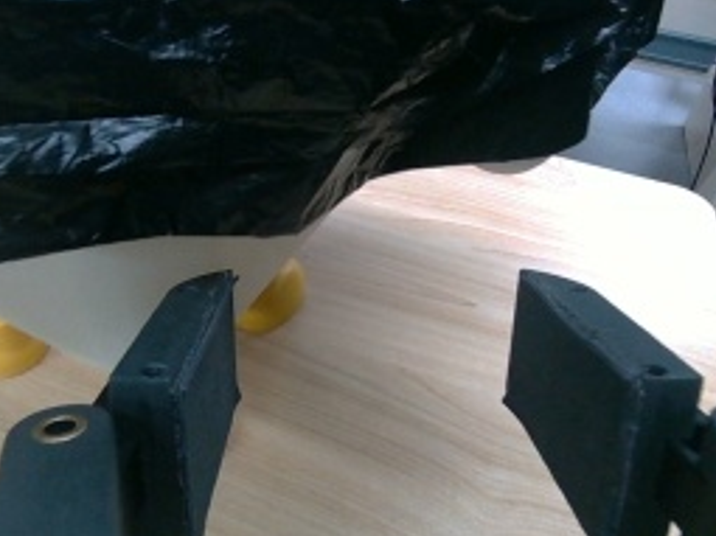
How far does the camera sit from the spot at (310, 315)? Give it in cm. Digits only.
29.7
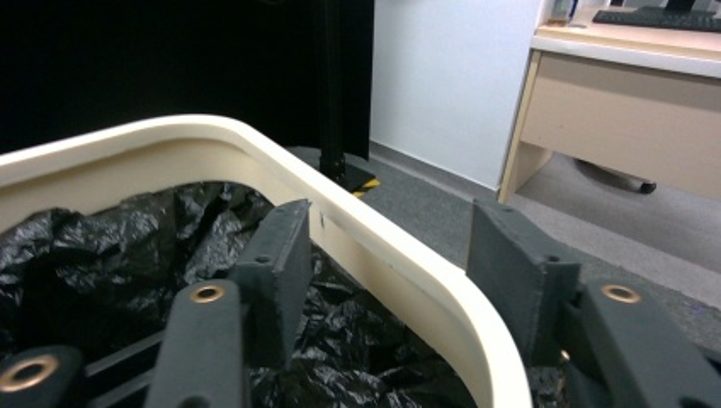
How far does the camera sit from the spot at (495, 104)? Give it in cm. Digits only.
143.7
